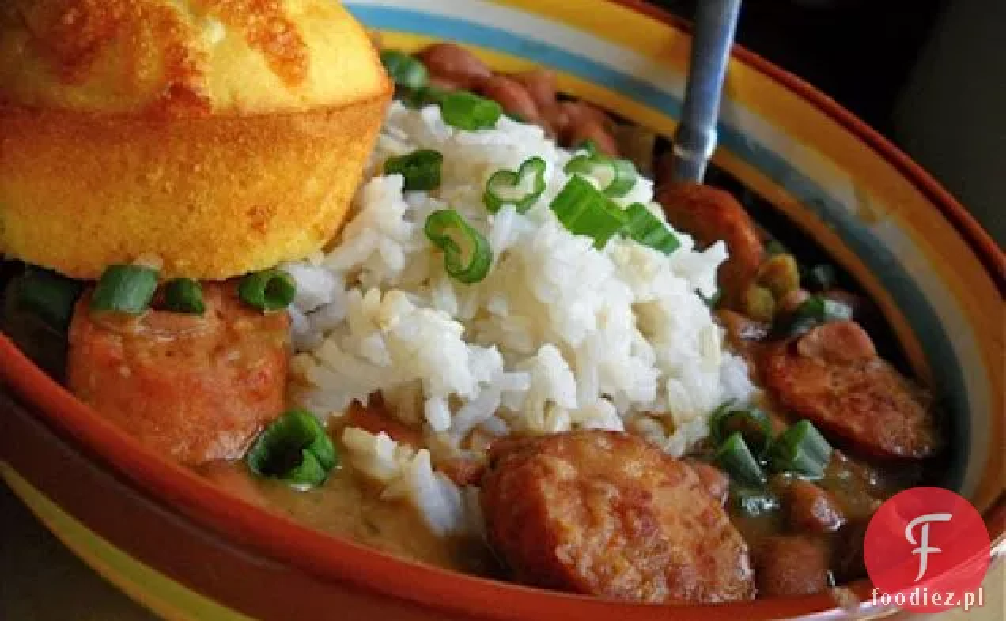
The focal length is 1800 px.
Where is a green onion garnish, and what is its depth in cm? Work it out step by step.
Location: (293, 451)
Opposite edges: (249, 451), (337, 454)
Apparent size = √((337 - 249)² + (454 - 451)²) = 88 px
Real size ≈ 1.2 cm
Depth = focal length × real size / apparent size = 1800 × 1.2 / 88 = 24.5 cm
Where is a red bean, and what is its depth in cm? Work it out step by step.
Location: (454, 65)
Opposite edges: (419, 52), (487, 78)
Apparent size = √((487 - 419)² + (78 - 52)²) = 73 px
Real size ≈ 1.3 cm
Depth = focal length × real size / apparent size = 1800 × 1.3 / 73 = 32.1 cm
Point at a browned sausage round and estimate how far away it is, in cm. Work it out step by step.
Location: (609, 520)
Opposite edges: (483, 479), (748, 564)
Apparent size = √((748 - 483)² + (564 - 479)²) = 278 px
Real size ≈ 3.6 cm
Depth = focal length × real size / apparent size = 1800 × 3.6 / 278 = 23.3 cm
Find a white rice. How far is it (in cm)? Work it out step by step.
Location: (503, 321)
Opposite edges: (298, 293), (744, 365)
Apparent size = √((744 - 298)² + (365 - 293)²) = 452 px
Real size ≈ 6.5 cm
Depth = focal length × real size / apparent size = 1800 × 6.5 / 452 = 25.9 cm
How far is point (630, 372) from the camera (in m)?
0.264
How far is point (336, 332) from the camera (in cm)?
25.4
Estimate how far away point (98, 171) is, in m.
0.228
